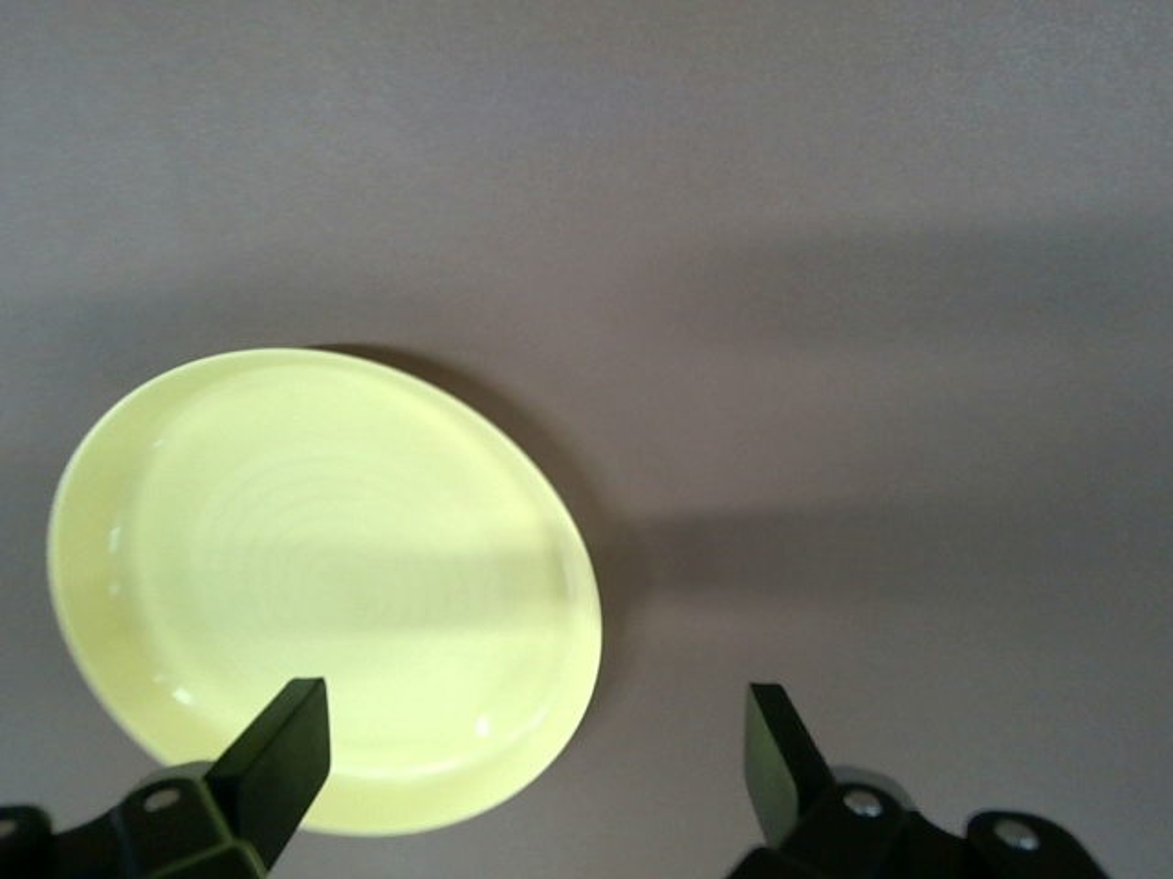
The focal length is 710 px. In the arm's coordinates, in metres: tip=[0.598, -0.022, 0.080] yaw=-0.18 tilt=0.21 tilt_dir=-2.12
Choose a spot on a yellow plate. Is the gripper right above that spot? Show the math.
Yellow plate: pixel (279, 513)
Where the gripper would land: (571, 563)
Offset right in the picture ~ -0.100 m
Offset up in the picture ~ 0.011 m
Picture right, in the arm's axes = (cos(yaw), sin(yaw)) = (cos(-0.18), sin(-0.18)) = (0.984, -0.179)
Picture up, in the arm's axes = (-sin(yaw), cos(yaw)) = (0.179, 0.984)
Move = offset right * picture right + offset up * picture up = -0.100 * (0.984, -0.179) + 0.011 * (0.179, 0.984) = (-0.096, 0.029) m
Target = tip + move = (0.598, -0.022) + (-0.096, 0.029) = (0.502, 0.007) m
Length of the move = sqrt((-0.096)**2 + 0.029**2) = 0.100 m
Lined up (within 0.02 m)? 0.100 >= 0.02, so no
